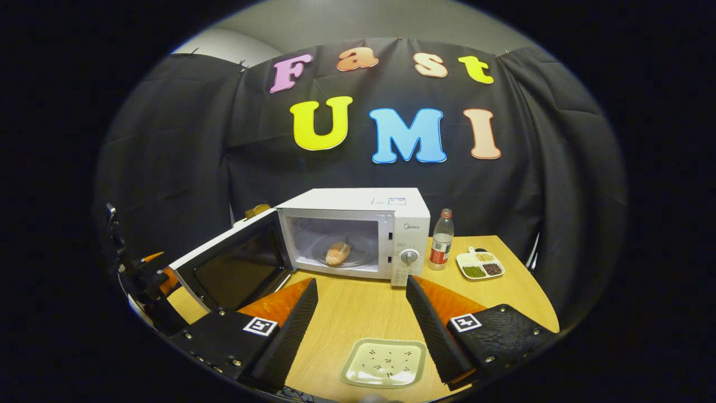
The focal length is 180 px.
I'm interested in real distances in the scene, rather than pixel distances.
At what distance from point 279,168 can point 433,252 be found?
0.847 meters

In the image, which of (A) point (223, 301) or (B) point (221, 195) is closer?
(A) point (223, 301)

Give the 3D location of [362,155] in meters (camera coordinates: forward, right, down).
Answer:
(0.800, 0.011, -0.261)

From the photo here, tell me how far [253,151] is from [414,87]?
959mm

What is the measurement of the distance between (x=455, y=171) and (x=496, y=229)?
1.324ft

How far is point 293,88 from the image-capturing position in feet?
2.491

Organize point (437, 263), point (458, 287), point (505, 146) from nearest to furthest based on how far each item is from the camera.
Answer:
1. point (458, 287)
2. point (437, 263)
3. point (505, 146)

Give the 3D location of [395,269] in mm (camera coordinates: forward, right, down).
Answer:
(412, 89, 180)

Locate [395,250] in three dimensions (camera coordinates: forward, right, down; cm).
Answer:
(39.6, 8.3, 11.8)

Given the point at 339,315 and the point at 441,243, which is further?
the point at 441,243

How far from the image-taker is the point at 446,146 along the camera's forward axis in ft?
2.334

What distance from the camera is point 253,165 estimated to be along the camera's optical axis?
2.905 ft

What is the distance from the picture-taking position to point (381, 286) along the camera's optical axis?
1.488 feet

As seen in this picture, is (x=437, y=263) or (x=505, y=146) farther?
(x=505, y=146)

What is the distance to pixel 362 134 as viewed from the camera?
776 millimetres

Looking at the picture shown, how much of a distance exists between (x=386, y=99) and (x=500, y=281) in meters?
0.948

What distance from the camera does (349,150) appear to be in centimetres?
80.6

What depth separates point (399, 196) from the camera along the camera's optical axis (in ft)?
1.725

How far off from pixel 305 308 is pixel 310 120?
908 mm

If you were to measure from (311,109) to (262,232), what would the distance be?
72.3 centimetres

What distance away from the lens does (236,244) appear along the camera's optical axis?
311 mm

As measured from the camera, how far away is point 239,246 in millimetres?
316

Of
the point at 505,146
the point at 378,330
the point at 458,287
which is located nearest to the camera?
the point at 378,330
